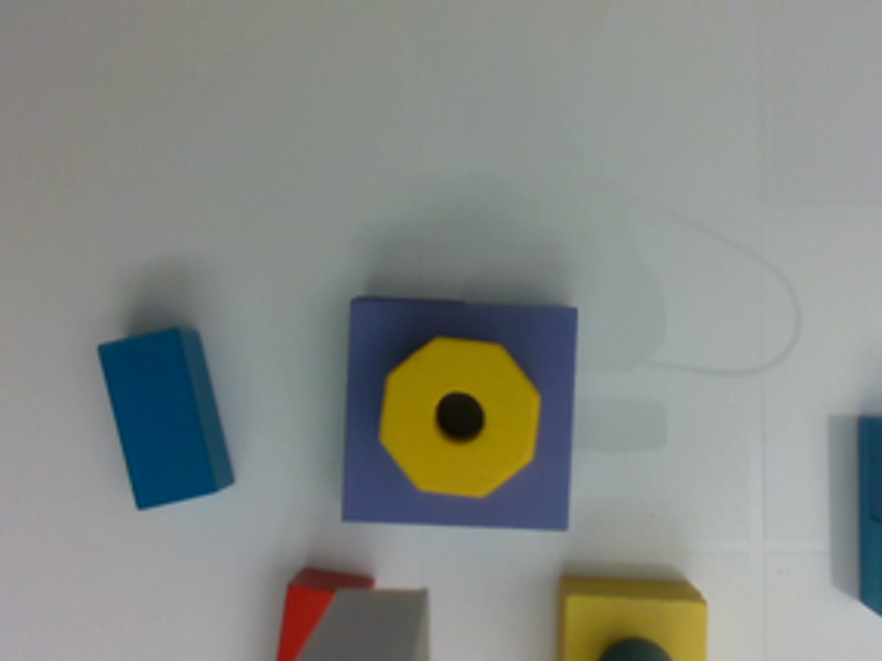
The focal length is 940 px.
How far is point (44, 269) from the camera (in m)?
0.362
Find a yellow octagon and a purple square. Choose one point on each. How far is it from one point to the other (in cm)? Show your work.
Yellow octagon: pixel (462, 410), depth ~ 32.1 cm
Purple square: pixel (388, 330), depth ~ 33.2 cm
Offset across the image ~ 3.8 cm
Depth offset = 33.2 - 32.1 = 1.1 cm
Total distance = sqrt(offset across the image**2 + depth offset**2) = sqrt(3.8**2 + 1.1**2) = 4.0 cm
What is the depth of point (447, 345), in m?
0.302
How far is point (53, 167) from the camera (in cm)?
36.1
